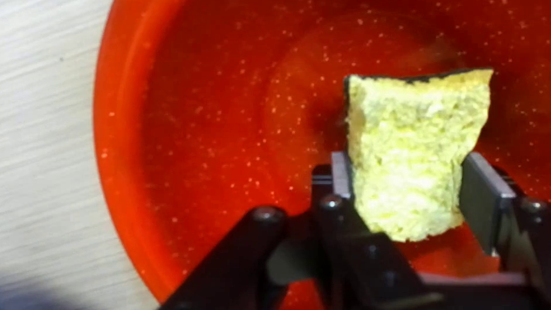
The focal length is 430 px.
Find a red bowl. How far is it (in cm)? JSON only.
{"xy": [264, 8], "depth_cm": 15.6}
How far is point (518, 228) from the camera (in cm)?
11.4
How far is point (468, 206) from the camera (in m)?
0.158
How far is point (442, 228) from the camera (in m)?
0.162
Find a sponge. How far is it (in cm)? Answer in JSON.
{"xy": [415, 116], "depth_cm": 14.5}
